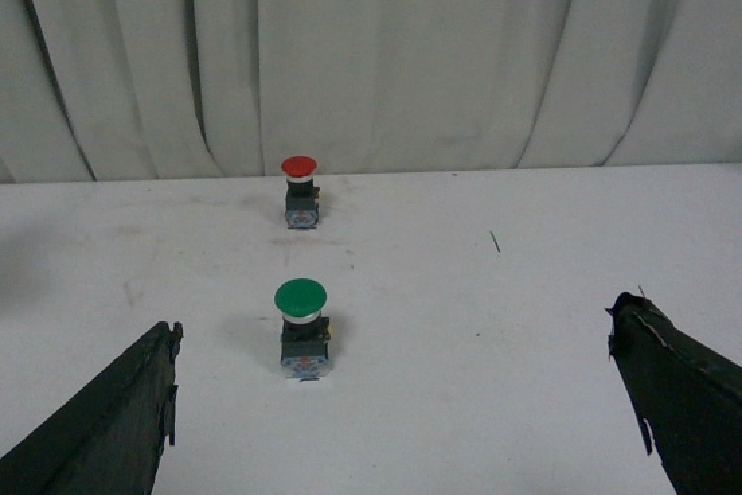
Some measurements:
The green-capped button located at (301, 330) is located 30.8 centimetres from the end effector's fingertips.
